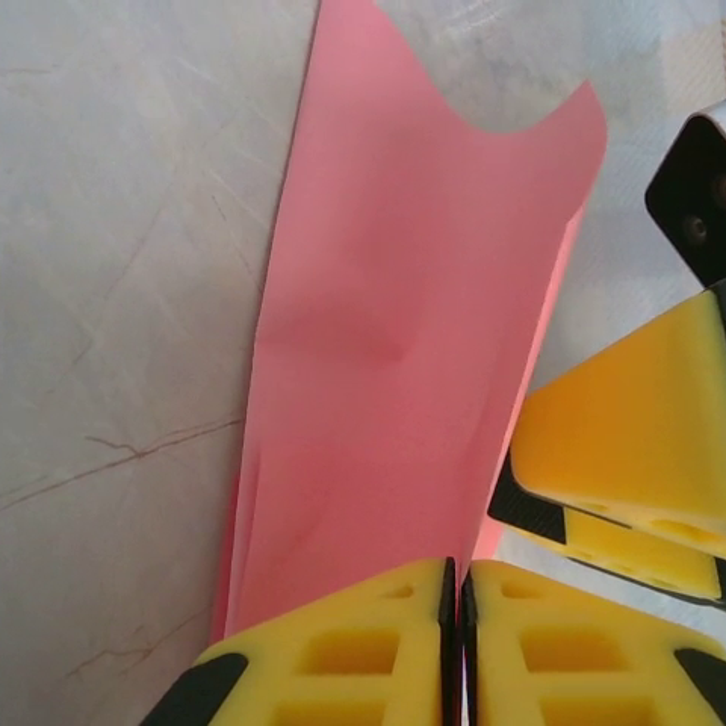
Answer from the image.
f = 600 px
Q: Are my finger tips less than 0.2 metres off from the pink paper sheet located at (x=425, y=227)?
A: yep
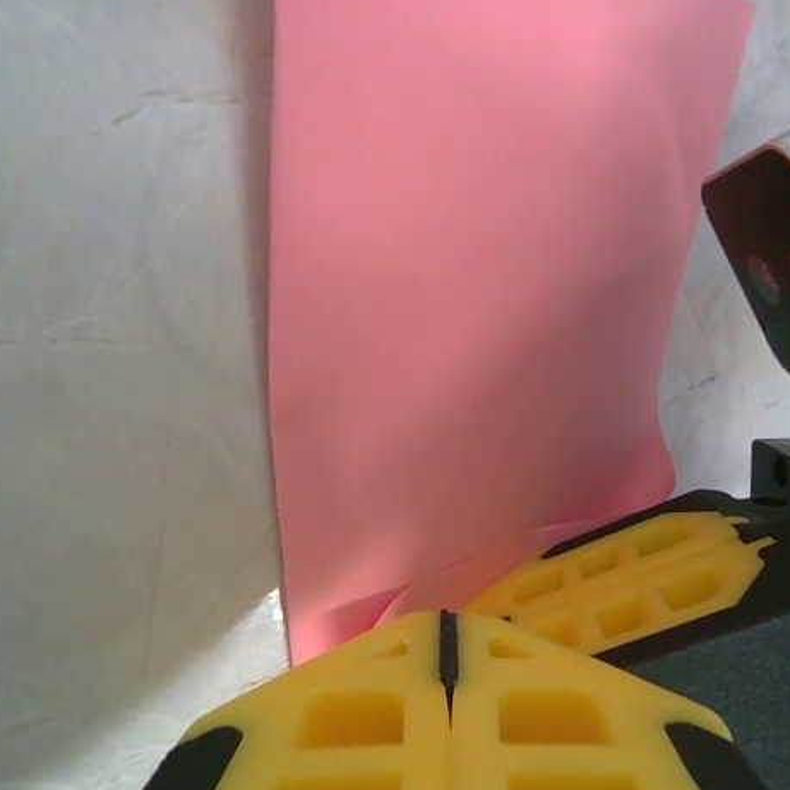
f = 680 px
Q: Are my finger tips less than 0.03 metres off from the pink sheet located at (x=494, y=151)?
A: nope
